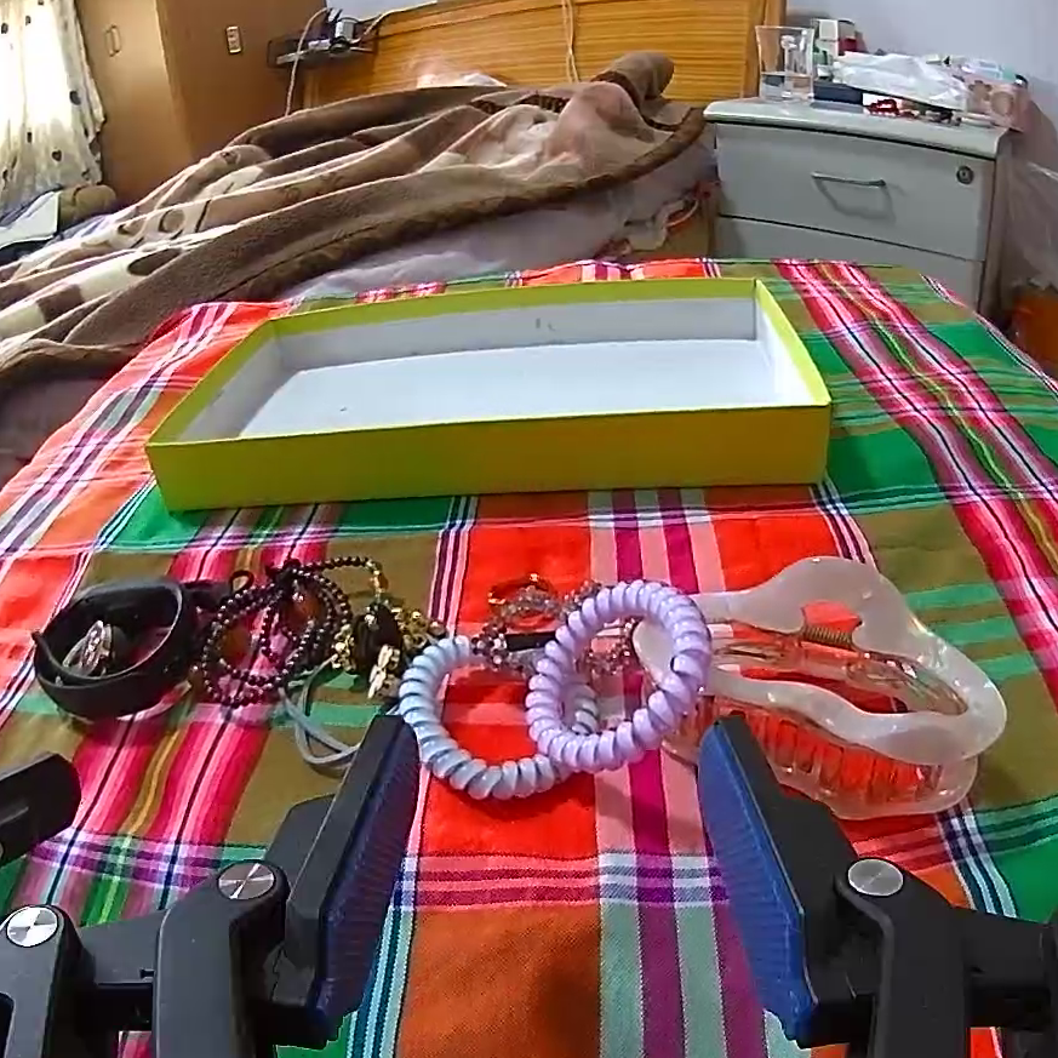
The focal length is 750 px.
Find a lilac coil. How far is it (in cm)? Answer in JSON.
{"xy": [555, 728], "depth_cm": 17.5}
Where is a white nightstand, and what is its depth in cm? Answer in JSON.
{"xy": [811, 181], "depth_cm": 85.2}
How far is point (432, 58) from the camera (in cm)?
154.2
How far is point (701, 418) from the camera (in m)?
0.255
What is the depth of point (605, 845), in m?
0.161
